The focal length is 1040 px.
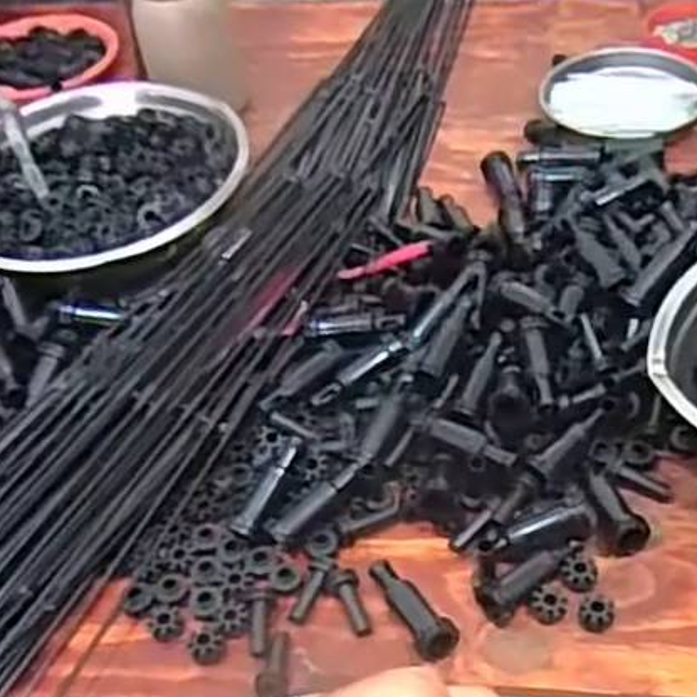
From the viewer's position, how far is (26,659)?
55.5 centimetres

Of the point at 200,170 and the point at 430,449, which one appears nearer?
the point at 430,449

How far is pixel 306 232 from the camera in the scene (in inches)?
29.04

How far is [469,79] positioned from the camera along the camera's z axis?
38.49 inches

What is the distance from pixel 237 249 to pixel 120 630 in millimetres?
280

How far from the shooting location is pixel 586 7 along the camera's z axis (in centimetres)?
106.7

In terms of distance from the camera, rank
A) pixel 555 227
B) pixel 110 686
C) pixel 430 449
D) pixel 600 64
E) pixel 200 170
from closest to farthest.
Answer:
pixel 110 686 < pixel 430 449 < pixel 555 227 < pixel 200 170 < pixel 600 64

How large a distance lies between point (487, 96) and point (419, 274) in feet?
0.947

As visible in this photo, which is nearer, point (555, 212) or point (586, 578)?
point (586, 578)

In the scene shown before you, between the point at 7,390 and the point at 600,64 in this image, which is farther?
the point at 600,64

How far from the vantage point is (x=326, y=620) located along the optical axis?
557 millimetres

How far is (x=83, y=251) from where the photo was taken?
748 mm

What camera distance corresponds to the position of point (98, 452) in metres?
0.623

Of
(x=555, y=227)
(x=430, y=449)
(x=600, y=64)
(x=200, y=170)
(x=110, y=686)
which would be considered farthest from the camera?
(x=600, y=64)

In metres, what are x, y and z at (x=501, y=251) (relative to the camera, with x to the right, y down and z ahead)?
(0.104, -0.064, 0.715)

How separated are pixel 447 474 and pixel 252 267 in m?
0.211

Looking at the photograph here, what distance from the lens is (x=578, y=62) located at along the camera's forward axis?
0.948 m

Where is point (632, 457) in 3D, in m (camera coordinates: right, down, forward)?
(0.169, 0.064, 0.607)

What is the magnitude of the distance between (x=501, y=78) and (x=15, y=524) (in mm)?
608

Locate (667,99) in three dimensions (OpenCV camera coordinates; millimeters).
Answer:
(265, -202, 886)

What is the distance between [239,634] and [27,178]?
16.97 inches

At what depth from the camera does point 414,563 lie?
58.4cm

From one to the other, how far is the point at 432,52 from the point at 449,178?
19.3cm
